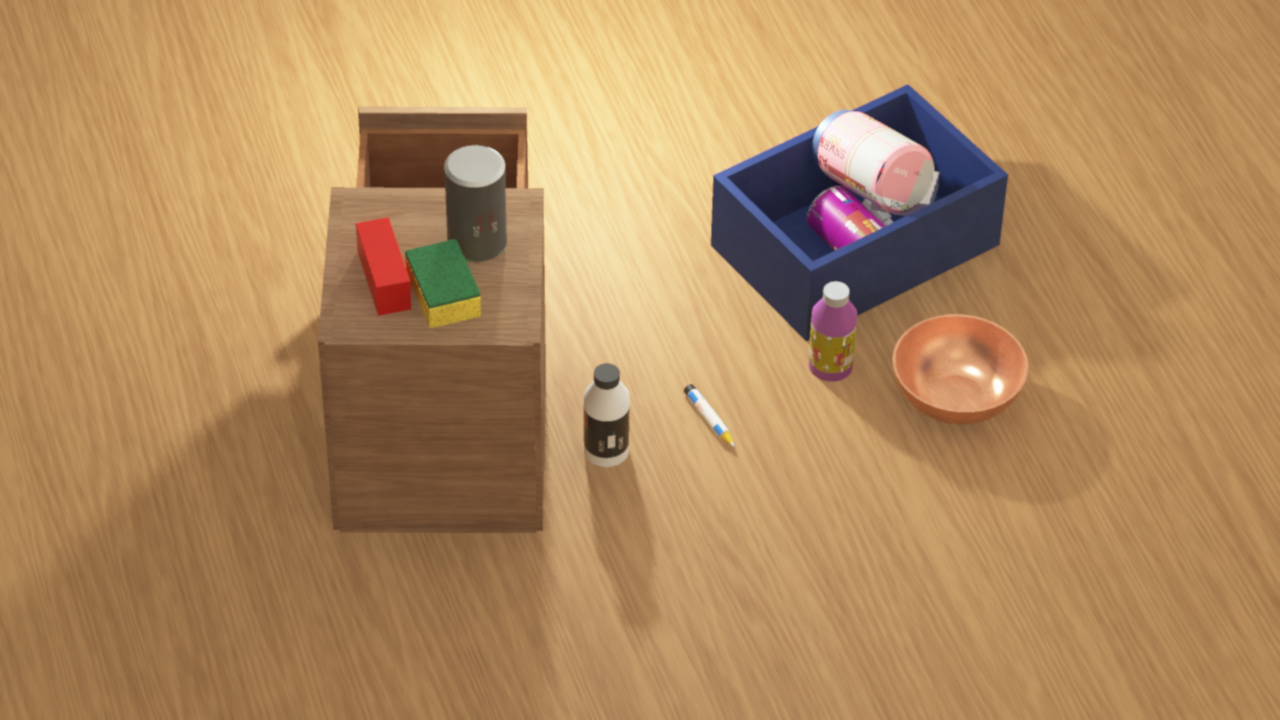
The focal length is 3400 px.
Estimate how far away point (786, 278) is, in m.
4.086
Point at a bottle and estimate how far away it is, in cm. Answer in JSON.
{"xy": [833, 334], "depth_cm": 400.7}
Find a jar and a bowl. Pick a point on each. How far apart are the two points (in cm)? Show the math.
Jar: at (873, 160), depth ≈ 409.4 cm
Bowl: at (959, 368), depth ≈ 407.5 cm
Offset across the image ≈ 27.1 cm
Depth offset = 409.4 - 407.5 = 1.9 cm
Total distance = sqrt(offset across the image^2 + depth offset^2) = sqrt(27.1^2 + 1.9^2) = 27.2 cm
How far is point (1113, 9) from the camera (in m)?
4.546
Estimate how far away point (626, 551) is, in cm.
387.8
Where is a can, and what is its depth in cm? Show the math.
Pixel: (476, 202)
Edges: (473, 146), (478, 261)
Apparent span = sqrt((478 - 473)^2 + (261 - 146)^2) = 115 px
Actual span ≈ 13.1 cm
Distance from the camera = focal length * actual span / apparent span = 3400 * 13.1 / 115 = 387.3 cm
